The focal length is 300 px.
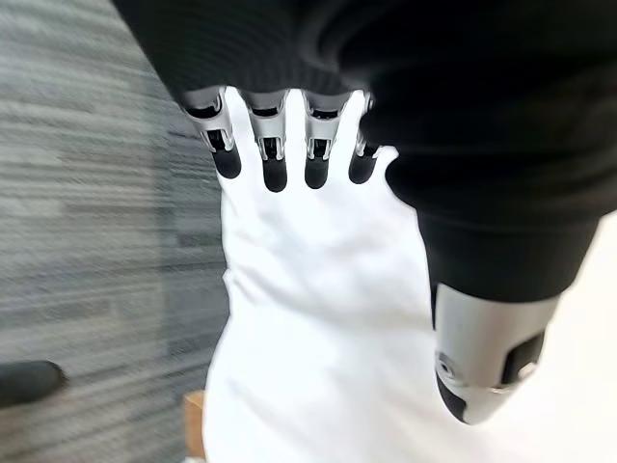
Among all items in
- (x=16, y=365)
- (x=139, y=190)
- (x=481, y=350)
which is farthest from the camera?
(x=139, y=190)

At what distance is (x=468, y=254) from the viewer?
65mm

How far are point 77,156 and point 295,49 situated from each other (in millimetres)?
918

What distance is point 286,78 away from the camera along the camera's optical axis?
74 mm

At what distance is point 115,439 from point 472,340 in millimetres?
897

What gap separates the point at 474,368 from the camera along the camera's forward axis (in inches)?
3.05

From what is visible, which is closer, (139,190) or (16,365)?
(16,365)

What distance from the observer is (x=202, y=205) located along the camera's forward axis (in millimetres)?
890

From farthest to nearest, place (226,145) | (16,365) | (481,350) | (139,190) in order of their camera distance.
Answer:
(139,190) > (16,365) > (226,145) > (481,350)

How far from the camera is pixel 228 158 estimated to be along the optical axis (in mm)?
158

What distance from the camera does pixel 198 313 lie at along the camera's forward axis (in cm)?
83.2

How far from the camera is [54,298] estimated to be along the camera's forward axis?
68.0cm

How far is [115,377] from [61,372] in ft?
0.346

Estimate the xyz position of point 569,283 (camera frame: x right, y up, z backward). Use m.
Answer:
(0.053, -0.007, -0.063)

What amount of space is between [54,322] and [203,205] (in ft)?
1.453

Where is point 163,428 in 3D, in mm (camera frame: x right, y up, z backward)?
(-372, -442, -743)

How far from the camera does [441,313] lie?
0.258 feet

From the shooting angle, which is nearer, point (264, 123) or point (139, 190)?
point (264, 123)

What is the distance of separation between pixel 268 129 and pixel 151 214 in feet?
2.572

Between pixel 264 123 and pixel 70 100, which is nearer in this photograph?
pixel 264 123

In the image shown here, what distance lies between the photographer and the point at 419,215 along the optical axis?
0.225ft

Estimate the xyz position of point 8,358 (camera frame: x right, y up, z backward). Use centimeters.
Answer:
(-64.1, -22.9, -62.4)

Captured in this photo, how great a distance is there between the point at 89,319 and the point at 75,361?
0.092 m
